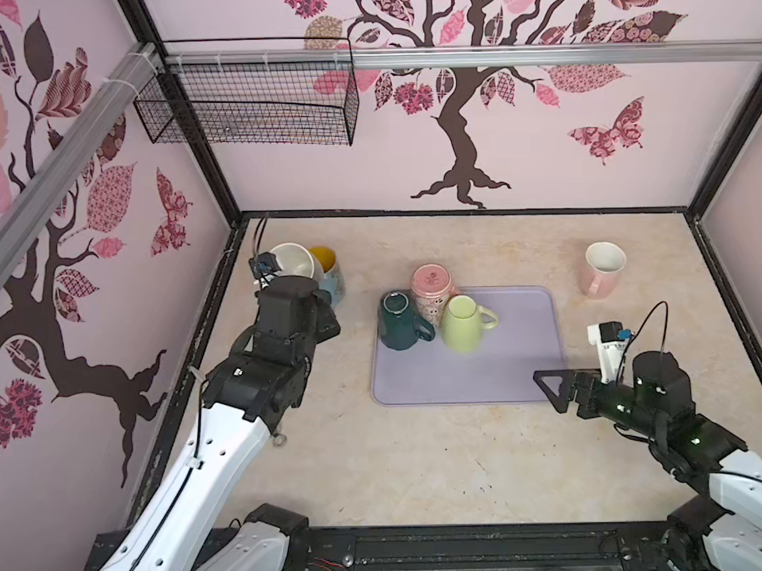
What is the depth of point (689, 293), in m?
1.080
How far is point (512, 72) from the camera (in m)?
1.007
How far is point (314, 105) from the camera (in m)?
0.823
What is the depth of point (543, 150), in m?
1.160
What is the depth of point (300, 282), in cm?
58.6
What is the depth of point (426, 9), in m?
0.893
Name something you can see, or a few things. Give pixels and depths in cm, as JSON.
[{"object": "pink patterned mug", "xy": [599, 274], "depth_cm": 98.7}, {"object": "dark green mug", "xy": [402, 326], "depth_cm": 94.4}, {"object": "lavender plastic tray", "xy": [526, 338], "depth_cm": 100.1}, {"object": "black wire basket", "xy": [257, 91], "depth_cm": 96.4}, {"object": "pink round mug", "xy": [433, 286], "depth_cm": 96.0}]
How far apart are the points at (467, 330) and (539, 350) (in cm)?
15.8
